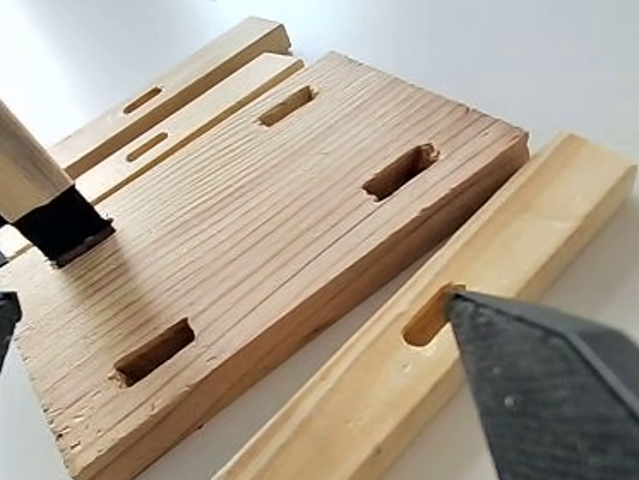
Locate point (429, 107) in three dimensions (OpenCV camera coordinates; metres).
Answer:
(0.052, -0.064, 0.267)

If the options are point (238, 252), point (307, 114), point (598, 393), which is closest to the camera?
point (598, 393)

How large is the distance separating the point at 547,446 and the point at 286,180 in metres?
0.194

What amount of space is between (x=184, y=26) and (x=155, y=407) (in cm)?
34.3

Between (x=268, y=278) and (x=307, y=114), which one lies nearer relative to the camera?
(x=268, y=278)

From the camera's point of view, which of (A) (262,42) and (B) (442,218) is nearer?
(B) (442,218)

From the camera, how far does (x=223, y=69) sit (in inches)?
13.23

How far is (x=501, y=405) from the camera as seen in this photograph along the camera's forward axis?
8.5 cm

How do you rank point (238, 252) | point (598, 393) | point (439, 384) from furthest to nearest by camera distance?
point (238, 252) → point (439, 384) → point (598, 393)

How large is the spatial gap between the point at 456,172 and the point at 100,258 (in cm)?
16.9

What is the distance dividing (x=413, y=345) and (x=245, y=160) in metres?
0.132

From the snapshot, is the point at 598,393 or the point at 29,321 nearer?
the point at 598,393

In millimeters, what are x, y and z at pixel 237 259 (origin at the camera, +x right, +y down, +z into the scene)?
(-36, 9, 225)

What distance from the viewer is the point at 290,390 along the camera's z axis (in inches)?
8.06

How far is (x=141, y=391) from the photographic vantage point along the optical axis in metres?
0.189

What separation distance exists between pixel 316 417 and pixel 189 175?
0.491 feet

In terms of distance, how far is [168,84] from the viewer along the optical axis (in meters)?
0.334

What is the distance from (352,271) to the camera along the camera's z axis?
8.47 inches

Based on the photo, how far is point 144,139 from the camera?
0.303 metres

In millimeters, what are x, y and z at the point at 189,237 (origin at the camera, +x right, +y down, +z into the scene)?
(-61, -1, 240)

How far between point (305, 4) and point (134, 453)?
0.349 meters

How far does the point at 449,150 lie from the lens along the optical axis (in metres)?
0.245

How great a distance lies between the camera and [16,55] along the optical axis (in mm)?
468
